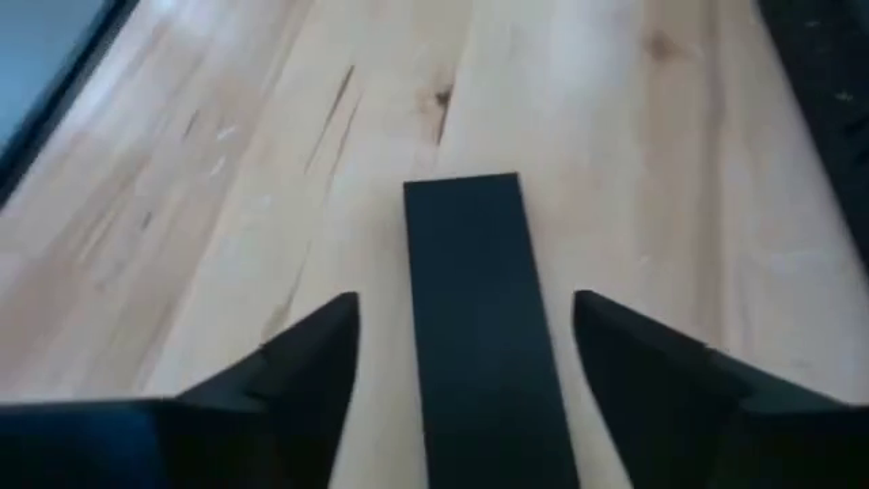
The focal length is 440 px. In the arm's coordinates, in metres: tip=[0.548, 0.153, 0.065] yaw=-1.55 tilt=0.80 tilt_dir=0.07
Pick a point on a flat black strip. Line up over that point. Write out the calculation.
Flat black strip: pixel (467, 313)
Spot straight below the gripper: (470, 357)
Gap right in the image ~ -0.001 m
Gap up in the image ~ 0.016 m
Image right, in the arm's axes = (cos(yaw), sin(yaw)) = (cos(-1.55), sin(-1.55)) = (0.021, -1.000)
Image up, in the arm's axes = (-sin(yaw), cos(yaw)) = (1.000, 0.021)
Move = gap right * image right + gap up * image up = -0.001 * (0.021, -1.000) + 0.016 * (1.000, 0.021) = (0.016, 0.001) m
New position = tip + move = (0.548, 0.153) + (0.016, 0.001) = (0.564, 0.154) m
Distance to move = sqrt(0.016**2 + 0.001**2) = 0.016 m
Lined up to begin with (within 0.02 m)? 0.016 < 0.02, so yes
